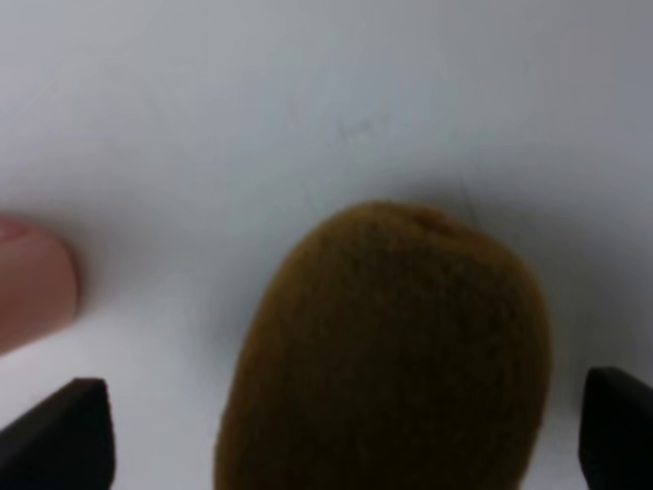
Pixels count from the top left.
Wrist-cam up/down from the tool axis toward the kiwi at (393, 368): up
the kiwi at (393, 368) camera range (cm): 11
